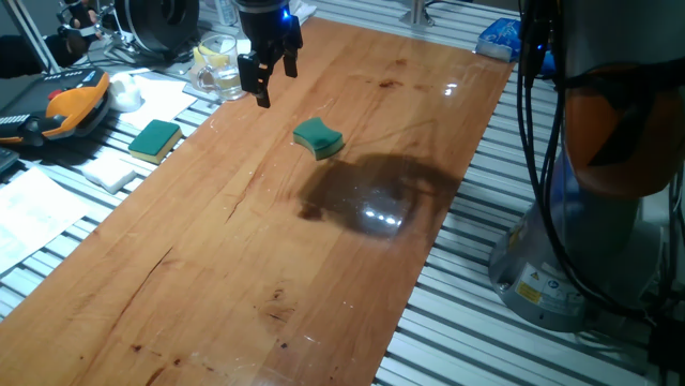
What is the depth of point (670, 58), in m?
0.443
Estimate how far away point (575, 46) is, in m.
0.482
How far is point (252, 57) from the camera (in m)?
0.723
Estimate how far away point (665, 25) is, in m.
0.436
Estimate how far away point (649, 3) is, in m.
0.431
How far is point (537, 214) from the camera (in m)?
0.690
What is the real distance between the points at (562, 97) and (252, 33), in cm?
44.1
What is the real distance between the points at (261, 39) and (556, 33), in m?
0.408
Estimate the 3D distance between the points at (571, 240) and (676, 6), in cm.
31.9
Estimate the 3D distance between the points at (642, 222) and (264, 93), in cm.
57.2
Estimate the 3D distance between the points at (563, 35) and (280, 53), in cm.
44.0
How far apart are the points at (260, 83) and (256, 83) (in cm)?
2.0
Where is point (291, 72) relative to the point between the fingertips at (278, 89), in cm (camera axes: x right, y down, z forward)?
2.0, -3.4, 1.8
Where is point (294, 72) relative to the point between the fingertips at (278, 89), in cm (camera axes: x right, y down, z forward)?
2.6, -3.3, 1.4
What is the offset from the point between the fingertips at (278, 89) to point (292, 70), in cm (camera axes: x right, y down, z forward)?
2.2, -3.6, 1.3
